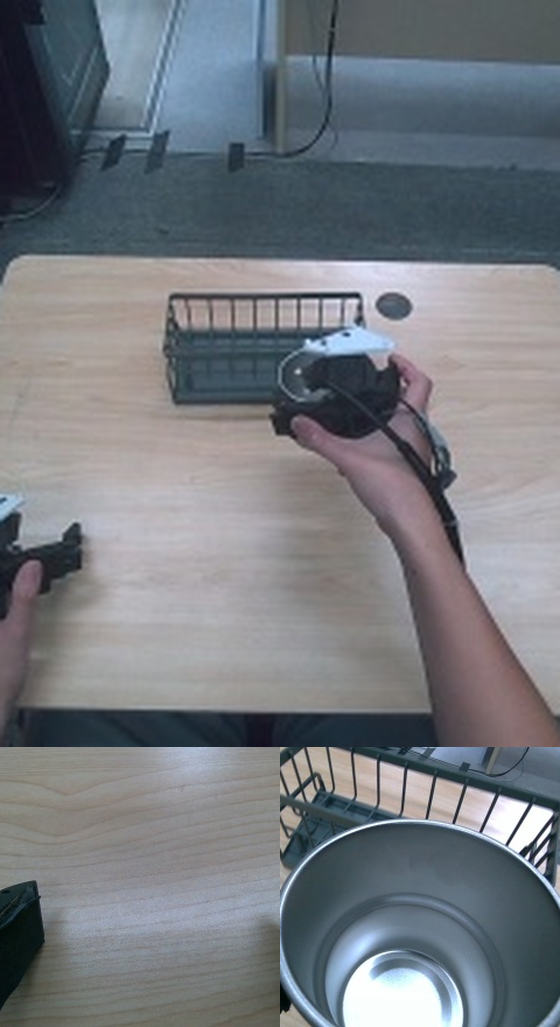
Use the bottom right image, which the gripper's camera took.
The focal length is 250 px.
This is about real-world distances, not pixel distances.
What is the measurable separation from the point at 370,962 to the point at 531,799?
0.177 meters

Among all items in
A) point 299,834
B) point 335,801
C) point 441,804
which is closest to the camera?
point 299,834

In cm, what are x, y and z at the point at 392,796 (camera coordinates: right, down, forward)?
(-3.8, -12.4, 34.5)

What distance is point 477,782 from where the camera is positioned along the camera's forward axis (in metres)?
0.217

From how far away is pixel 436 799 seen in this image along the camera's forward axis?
0.350m

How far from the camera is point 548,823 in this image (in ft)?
0.678

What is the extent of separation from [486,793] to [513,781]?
1.282 meters

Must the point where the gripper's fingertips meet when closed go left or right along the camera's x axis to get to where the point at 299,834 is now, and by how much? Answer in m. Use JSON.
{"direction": "left", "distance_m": 0.118}

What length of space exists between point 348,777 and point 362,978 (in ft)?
1.086

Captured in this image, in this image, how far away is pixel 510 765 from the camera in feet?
5.140

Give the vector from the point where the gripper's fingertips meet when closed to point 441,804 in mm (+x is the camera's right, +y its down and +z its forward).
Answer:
(31, -117, 232)

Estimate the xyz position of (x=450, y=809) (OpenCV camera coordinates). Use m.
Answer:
(0.040, -0.103, 0.342)

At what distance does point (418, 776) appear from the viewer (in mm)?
375

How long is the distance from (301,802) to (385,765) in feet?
0.813

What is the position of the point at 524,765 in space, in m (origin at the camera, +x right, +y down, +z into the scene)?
(0.615, -0.727, 1.576)

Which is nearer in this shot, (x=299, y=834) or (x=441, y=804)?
(x=299, y=834)

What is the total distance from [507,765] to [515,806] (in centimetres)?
141.1

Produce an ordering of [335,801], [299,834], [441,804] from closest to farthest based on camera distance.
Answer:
[299,834] → [335,801] → [441,804]

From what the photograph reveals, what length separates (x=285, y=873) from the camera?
25.9cm

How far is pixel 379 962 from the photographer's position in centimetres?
11.0

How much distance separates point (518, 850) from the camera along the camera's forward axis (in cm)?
31.6

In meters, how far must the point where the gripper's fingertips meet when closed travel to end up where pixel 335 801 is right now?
0.206

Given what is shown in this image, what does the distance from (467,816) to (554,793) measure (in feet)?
4.485

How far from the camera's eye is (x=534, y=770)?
1551 millimetres
